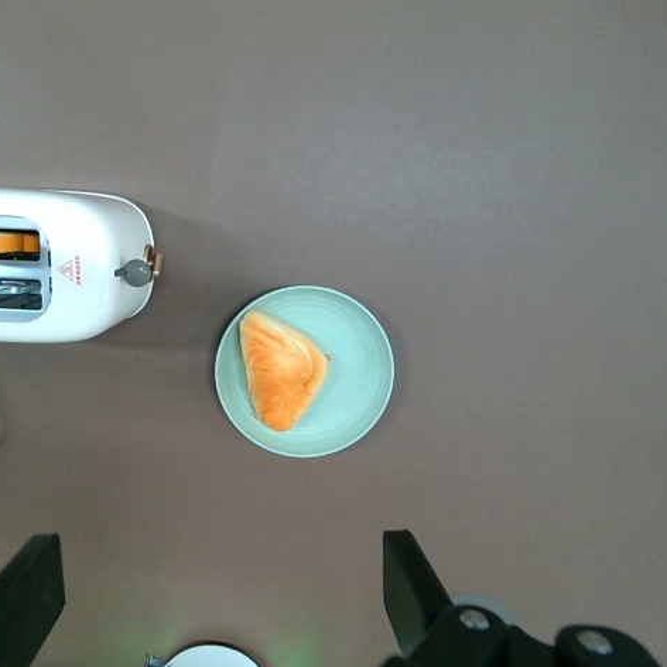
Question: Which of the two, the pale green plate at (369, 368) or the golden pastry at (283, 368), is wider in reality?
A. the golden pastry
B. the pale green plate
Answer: B. the pale green plate

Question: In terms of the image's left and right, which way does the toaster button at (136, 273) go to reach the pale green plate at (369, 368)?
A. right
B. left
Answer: A. right

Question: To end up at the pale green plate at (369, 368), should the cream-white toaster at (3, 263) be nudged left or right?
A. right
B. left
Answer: A. right

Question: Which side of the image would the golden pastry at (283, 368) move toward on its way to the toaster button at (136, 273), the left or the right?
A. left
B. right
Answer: A. left

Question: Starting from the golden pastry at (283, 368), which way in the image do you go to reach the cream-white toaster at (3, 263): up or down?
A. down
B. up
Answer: B. up

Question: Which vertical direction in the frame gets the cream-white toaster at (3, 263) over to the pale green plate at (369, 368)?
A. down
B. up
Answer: A. down

